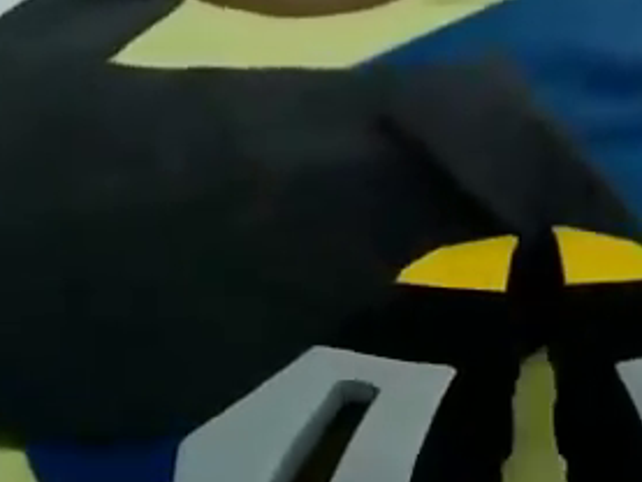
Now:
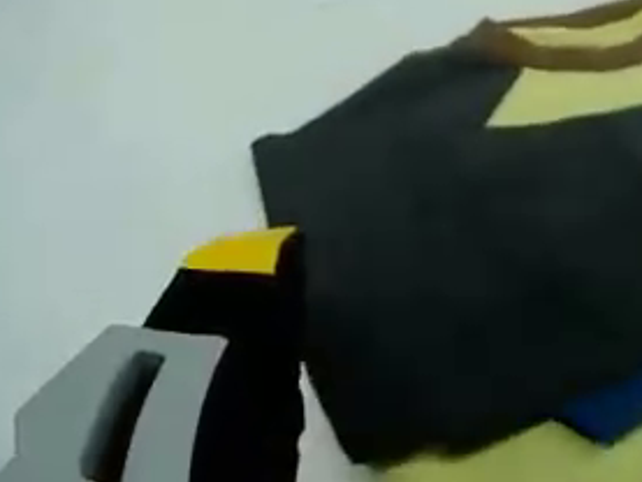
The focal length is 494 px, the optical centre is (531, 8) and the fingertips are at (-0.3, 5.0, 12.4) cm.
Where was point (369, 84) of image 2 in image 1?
out of view
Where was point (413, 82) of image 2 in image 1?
out of view
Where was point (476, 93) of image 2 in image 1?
[123, 19]
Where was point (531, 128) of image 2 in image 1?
[150, 72]
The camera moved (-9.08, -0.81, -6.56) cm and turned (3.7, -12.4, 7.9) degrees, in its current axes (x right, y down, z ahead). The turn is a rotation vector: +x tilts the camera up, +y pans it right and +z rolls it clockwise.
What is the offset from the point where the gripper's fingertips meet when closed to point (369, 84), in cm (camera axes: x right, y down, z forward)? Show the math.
Match in image 1: out of view, so can't triangulate
Depth by eye: about 23.1 cm
Right of the camera: about -8.0 cm
Down from the camera: about 3.8 cm
From the fingertips = (right, down, depth) - fingertips = (-8.0, 3.8, 23.1) - (-0.3, 5.0, 12.4) = (-7.7, -1.2, 10.7) cm
Would closing now pinch that exact spot? no
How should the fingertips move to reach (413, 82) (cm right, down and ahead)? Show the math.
Match in image 1: out of view, so can't triangulate
Depth by eye: about 23.5 cm
Right of the camera: about -5.8 cm
Down from the camera: about 3.6 cm
From the fingertips = (right, down, depth) - fingertips = (-5.8, 3.6, 23.5) - (-0.3, 5.0, 12.4) = (-5.5, -1.4, 11.1) cm
Would closing now pinch that exact spot? no
